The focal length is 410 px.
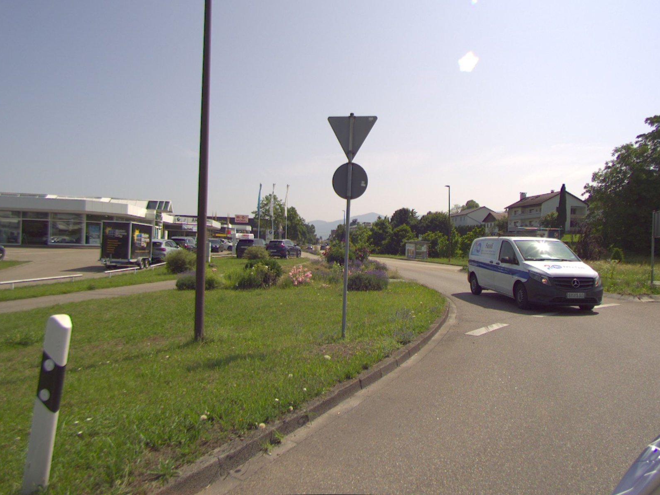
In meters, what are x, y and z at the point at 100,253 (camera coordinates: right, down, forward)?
(-12.63, 0.31, 22.58)

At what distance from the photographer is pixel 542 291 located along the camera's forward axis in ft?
32.4

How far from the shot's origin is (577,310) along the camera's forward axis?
9.95 metres

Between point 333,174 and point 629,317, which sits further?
point 629,317

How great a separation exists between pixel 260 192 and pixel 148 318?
39909 mm

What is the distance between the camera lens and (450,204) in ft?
147

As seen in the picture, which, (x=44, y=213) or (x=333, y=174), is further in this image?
(x=44, y=213)

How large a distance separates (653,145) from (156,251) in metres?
76.6

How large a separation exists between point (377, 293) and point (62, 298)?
9229 mm

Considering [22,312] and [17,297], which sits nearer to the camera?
[22,312]

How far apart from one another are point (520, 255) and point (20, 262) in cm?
2599

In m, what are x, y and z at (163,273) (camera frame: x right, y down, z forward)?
(-7.96, 1.19, 19.62)

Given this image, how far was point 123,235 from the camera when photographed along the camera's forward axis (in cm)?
2267

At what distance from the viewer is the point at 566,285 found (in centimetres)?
977

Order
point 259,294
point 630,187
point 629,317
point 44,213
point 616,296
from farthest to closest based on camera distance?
point 630,187
point 44,213
point 616,296
point 259,294
point 629,317

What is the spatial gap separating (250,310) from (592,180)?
68015 mm

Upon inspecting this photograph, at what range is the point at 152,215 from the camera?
161 ft

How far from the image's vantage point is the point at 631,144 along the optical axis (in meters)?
59.3

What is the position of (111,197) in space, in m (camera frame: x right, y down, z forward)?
(-26.53, -5.86, 49.92)

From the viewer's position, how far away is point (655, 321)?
8.41 meters

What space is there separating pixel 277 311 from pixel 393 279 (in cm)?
737

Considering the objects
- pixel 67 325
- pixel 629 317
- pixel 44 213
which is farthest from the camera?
pixel 44 213

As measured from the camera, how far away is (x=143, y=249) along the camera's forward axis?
80.4 feet
